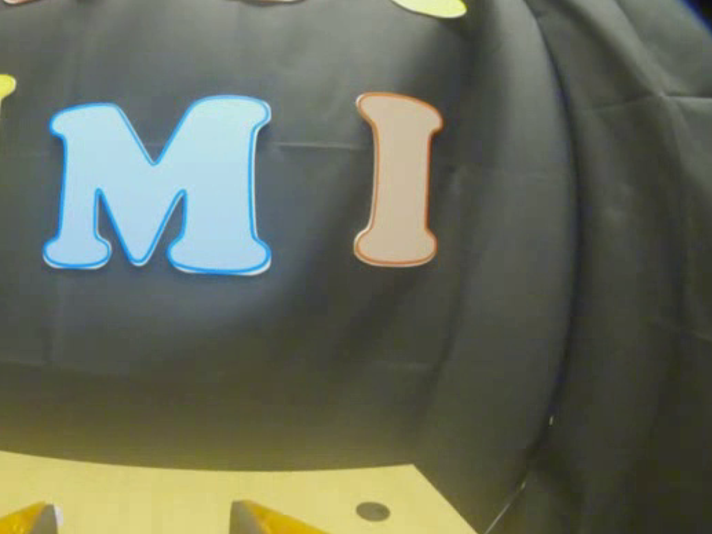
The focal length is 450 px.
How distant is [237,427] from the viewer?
667mm

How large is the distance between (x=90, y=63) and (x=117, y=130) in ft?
0.58

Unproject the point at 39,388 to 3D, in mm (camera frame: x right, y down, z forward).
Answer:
(-517, 234, 577)

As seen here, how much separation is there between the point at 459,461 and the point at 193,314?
588 millimetres

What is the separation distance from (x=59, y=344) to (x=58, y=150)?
385mm

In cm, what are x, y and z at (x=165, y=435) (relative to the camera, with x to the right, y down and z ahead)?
(-29.7, 32.0, 63.6)

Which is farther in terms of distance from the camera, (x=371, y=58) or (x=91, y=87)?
(x=371, y=58)

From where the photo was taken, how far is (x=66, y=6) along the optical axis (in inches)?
24.03

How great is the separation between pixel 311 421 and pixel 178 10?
0.88 metres

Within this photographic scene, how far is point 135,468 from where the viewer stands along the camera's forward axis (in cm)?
59.1

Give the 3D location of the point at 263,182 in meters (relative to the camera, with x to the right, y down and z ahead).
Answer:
(-0.140, -0.154, 0.696)

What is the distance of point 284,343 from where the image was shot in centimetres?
68.4

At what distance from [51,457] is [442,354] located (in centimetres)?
70.8

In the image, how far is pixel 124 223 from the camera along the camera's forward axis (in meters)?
0.62

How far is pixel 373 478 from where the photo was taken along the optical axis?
706 mm

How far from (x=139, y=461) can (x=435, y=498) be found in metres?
0.52

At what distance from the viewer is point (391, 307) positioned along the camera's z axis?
73.6 centimetres

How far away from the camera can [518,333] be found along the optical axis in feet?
2.60

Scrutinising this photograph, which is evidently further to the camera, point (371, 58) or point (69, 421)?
point (371, 58)

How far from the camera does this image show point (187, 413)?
2.119 feet
